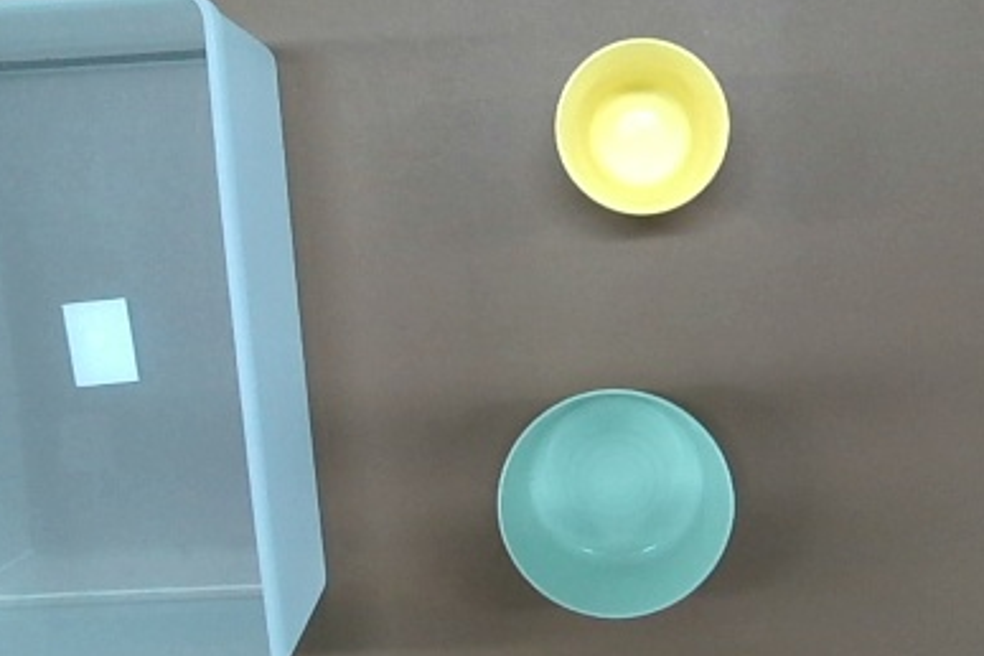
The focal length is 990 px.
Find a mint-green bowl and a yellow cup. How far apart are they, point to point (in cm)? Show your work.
Mint-green bowl: at (619, 486), depth ≈ 54.5 cm
Yellow cup: at (639, 125), depth ≈ 50.8 cm
Gap in the image plane ≈ 19.2 cm
Depth gap = 54.5 − 50.8 = 3.7 cm
Total distance = √(gap in the image plane² + depth gap²) = √(19.2² + 3.7²) = 19.6 cm
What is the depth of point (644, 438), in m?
0.54
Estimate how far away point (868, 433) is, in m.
0.54
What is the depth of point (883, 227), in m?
0.52
